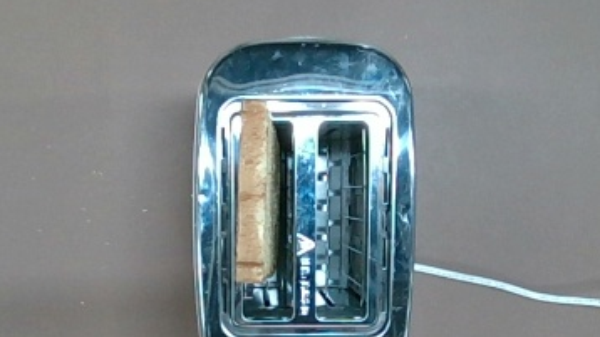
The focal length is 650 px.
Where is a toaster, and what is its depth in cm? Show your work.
Position in the image: (315, 326)
Opposite edges: (193, 225), (413, 225)
Size in the image = 413 - 193 = 220 px
True size: about 15.3 cm
Depth = focal length * true size / size in the image = 650 * 15.3 / 220 = 45.2 cm
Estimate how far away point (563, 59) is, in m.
0.610
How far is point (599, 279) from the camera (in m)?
0.634
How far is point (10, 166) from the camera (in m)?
0.619
